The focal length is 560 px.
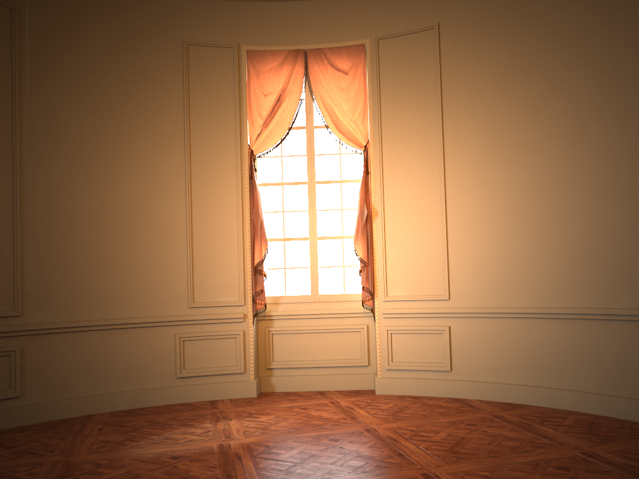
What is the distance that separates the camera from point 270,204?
20.6 feet

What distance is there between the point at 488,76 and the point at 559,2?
846 mm

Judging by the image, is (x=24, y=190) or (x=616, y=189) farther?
(x=24, y=190)

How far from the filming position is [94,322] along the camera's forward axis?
213 inches

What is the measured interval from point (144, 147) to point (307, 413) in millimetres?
3121

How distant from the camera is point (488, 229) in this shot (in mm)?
5330

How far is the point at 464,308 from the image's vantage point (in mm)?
5399

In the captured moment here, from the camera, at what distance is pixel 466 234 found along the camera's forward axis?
5.46 metres

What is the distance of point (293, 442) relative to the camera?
4.09m

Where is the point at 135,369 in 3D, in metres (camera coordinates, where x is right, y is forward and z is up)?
(-1.83, 5.59, -1.29)

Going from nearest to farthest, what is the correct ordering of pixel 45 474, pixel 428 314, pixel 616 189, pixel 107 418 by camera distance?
pixel 45 474
pixel 616 189
pixel 107 418
pixel 428 314

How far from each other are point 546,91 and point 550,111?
0.19 meters

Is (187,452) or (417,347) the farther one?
(417,347)

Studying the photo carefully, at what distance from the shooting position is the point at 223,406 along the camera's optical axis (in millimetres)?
5456

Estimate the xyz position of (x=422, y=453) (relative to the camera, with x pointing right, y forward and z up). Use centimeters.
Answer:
(69, 367, -144)

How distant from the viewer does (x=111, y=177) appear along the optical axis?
18.6 feet

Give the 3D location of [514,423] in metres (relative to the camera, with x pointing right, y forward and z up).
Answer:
(1.56, 4.34, -1.47)

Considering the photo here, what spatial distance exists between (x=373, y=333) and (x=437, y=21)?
333 centimetres

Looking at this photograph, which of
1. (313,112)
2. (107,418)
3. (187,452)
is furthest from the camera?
(313,112)

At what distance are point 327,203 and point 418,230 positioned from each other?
111 cm

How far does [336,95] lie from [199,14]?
169 cm

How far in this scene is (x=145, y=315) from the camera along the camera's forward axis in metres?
5.68

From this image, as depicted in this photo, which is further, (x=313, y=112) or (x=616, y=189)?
(x=313, y=112)
